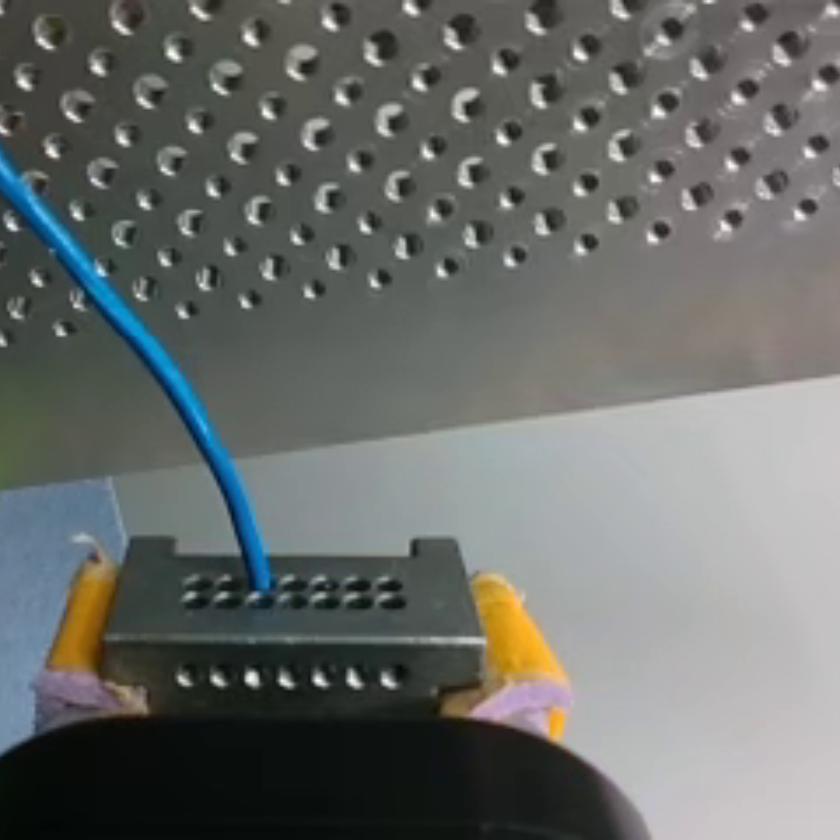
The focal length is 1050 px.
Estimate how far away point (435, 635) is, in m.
0.113
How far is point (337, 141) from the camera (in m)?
0.285
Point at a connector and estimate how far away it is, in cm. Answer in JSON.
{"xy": [288, 614], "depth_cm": 11.5}
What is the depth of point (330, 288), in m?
0.319
